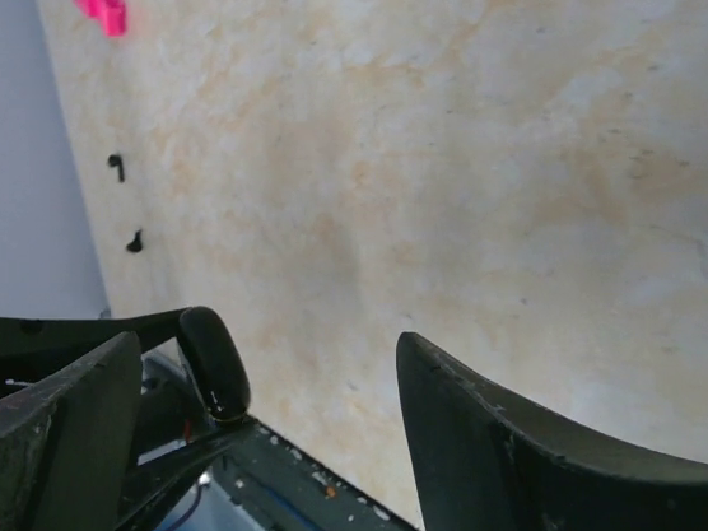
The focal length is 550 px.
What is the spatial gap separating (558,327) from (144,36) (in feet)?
1.307

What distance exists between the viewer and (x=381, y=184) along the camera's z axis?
10.84 inches

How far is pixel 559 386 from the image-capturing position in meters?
0.230

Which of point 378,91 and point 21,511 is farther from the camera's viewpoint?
point 378,91

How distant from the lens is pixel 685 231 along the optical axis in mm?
181

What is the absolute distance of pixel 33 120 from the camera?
0.720 meters

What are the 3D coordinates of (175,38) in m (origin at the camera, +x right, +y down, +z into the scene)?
(-0.135, -0.171, 0.401)

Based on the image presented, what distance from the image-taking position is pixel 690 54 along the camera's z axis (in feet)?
0.550

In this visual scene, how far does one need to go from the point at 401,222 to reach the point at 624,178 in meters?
0.104

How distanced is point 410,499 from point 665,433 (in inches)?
6.44

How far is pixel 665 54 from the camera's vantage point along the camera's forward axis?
17.2 cm

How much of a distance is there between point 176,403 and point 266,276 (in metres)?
0.256

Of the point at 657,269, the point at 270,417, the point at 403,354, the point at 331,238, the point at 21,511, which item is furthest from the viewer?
the point at 270,417

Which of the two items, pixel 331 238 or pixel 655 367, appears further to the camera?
pixel 331 238

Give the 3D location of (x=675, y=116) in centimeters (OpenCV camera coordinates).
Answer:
(9.4, -4.4, 17.5)

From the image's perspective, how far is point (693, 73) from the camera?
16.8 cm

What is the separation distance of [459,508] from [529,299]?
142 mm

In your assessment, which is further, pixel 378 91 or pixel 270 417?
pixel 270 417

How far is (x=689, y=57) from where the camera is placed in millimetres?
168

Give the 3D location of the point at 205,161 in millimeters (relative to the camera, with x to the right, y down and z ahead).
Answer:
(-115, -81, 414)

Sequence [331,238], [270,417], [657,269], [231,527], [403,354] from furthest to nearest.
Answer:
1. [231,527]
2. [270,417]
3. [331,238]
4. [657,269]
5. [403,354]

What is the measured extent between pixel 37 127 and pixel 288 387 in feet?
1.913

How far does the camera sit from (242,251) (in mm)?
406
